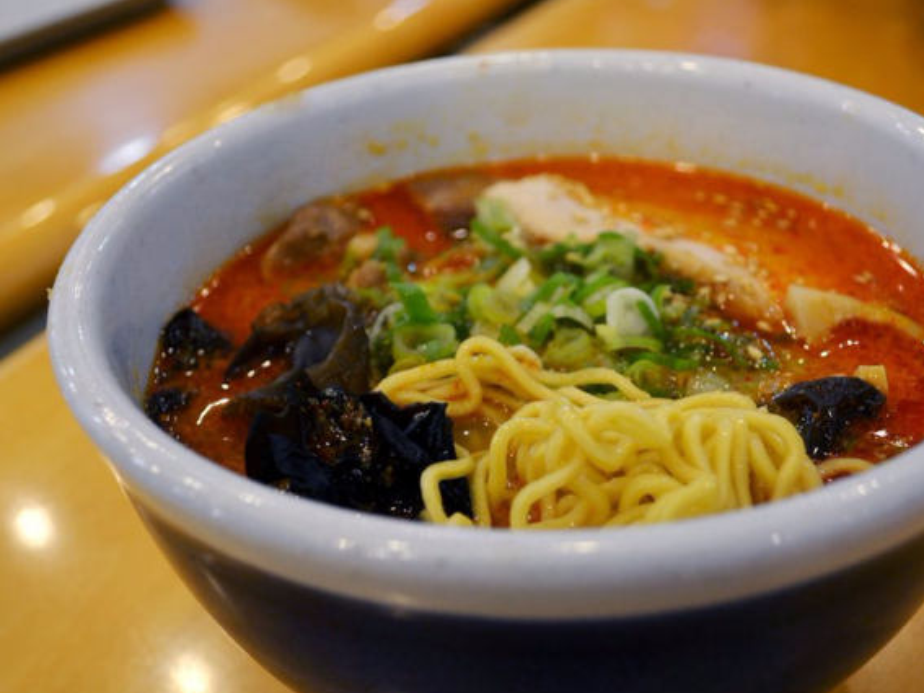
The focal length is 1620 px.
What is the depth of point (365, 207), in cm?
45.9
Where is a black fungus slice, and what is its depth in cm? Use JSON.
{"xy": [354, 450], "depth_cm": 34.0}
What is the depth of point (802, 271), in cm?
43.0
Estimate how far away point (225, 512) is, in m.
0.264
